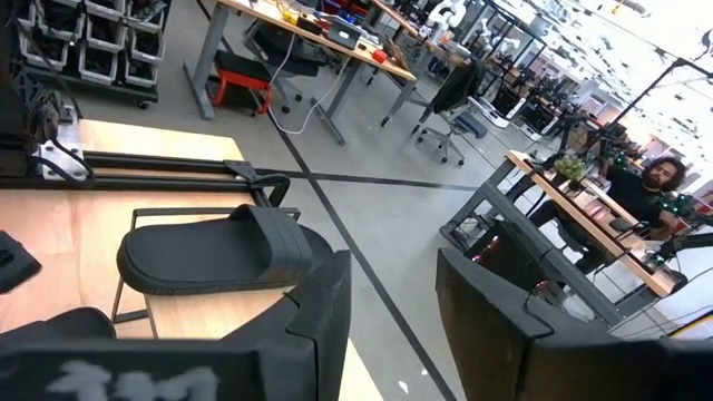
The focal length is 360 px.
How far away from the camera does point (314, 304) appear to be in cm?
6.9

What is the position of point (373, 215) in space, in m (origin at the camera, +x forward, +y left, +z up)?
(2.585, -0.113, -0.099)

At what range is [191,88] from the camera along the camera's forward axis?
2.44 meters

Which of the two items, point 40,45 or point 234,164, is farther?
point 40,45

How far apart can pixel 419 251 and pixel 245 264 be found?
2.27m

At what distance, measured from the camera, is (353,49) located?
2458 millimetres

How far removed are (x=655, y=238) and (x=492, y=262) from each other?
3.453 feet

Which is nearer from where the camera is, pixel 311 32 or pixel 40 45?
pixel 40 45

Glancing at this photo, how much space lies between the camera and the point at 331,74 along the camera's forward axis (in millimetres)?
4020

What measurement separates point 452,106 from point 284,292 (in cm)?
394.2

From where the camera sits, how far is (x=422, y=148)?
4126 mm

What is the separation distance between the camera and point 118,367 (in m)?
0.04

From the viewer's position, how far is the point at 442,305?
0.10m

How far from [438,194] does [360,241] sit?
55.86 inches

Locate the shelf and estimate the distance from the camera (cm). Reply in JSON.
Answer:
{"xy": [167, 306], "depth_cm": 34.3}

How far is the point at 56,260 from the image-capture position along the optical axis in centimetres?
45.4

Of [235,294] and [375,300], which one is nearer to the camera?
[235,294]

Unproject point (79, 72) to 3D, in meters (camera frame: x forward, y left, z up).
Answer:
(1.750, 1.367, 0.633)
